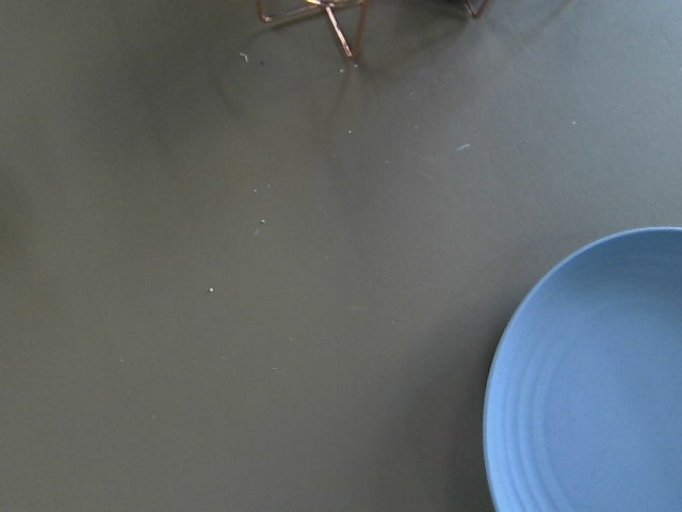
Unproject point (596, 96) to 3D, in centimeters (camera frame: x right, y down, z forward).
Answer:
(16.5, -10.5, 32.1)

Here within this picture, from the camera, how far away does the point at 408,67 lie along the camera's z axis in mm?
313

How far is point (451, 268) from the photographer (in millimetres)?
291

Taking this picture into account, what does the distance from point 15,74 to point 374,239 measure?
0.760 feet

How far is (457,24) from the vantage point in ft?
1.057

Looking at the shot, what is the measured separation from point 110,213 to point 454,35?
23.9 centimetres

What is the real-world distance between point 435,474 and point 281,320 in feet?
0.386

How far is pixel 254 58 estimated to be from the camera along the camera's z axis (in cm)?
30.4

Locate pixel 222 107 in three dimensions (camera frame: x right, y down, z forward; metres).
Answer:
(-0.071, -0.091, 0.296)

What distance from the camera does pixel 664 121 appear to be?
0.323 m

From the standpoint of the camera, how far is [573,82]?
32.2cm

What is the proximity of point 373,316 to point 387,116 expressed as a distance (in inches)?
4.83

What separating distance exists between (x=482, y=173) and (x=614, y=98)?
107 millimetres

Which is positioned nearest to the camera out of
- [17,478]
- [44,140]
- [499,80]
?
[17,478]

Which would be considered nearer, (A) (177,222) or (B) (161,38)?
(A) (177,222)

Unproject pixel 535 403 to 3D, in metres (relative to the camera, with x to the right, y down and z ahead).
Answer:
(0.109, 0.081, 0.278)

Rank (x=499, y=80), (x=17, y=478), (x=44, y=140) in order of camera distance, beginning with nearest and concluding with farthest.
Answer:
(x=17, y=478) < (x=44, y=140) < (x=499, y=80)

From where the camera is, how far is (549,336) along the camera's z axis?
28.4 centimetres

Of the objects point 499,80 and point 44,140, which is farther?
point 499,80

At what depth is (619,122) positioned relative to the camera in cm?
32.0

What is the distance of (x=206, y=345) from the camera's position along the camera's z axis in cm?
27.0

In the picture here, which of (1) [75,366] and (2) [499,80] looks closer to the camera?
(1) [75,366]

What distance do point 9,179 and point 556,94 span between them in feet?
1.093
